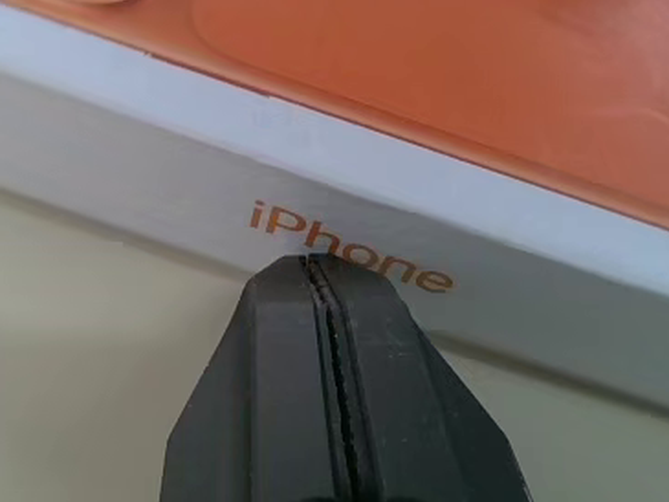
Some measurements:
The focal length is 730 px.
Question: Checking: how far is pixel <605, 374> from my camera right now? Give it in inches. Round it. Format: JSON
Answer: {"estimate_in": 4}

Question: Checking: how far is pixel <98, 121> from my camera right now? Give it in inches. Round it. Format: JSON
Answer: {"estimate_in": 3}

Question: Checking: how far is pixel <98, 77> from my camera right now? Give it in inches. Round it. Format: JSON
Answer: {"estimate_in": 3}

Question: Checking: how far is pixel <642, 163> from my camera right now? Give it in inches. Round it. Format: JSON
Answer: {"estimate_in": 4}

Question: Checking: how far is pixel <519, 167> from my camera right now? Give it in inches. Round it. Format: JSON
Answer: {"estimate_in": 3}

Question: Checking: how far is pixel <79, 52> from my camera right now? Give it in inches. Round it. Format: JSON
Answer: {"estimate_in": 3}

